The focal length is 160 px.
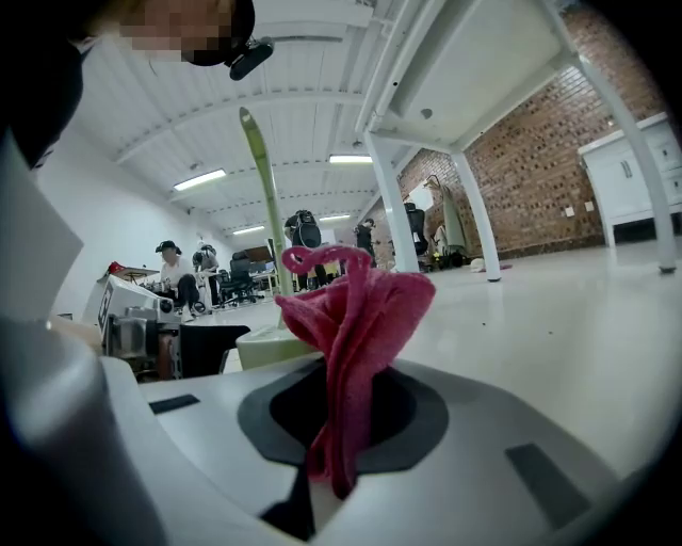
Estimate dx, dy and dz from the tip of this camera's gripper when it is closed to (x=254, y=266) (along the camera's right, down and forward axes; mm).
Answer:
(-3249, -352, 5194)

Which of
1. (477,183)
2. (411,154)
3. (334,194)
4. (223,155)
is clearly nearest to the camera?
(477,183)

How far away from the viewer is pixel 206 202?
3.455 m

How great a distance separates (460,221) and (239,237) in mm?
6844

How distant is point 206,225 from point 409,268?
19.844 feet

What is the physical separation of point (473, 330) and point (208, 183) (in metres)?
4.796

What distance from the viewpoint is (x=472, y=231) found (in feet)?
6.772

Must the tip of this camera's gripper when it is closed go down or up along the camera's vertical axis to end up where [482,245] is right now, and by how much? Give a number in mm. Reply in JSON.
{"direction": "up", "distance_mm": 191}

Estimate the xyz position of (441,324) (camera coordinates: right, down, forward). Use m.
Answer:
(0.225, 0.117, 0.335)

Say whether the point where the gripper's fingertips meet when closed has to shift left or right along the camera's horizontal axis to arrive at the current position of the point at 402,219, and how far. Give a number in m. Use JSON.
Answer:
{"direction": "right", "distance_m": 0.193}

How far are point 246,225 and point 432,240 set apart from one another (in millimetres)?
5978

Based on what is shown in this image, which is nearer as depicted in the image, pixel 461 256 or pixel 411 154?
pixel 461 256

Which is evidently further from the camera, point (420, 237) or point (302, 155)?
point (302, 155)

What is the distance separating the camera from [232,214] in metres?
4.556

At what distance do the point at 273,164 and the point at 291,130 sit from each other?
3.353ft

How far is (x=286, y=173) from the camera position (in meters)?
3.233

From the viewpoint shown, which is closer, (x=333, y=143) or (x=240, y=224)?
(x=333, y=143)

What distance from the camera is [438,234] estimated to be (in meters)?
2.132

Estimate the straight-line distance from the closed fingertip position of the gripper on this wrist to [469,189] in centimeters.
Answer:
93.4

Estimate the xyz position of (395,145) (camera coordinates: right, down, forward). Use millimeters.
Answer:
(1133, -2893, 2962)

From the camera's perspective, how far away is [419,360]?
220 millimetres

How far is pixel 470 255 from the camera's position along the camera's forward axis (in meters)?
2.150

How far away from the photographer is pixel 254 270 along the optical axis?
5.294 meters

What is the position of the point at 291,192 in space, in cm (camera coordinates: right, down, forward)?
(-158.9, -241.8, 432.1)

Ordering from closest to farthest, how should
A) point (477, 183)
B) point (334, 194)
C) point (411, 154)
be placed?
point (477, 183)
point (411, 154)
point (334, 194)

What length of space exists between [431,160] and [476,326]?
3441 millimetres

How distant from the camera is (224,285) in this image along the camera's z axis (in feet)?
8.693
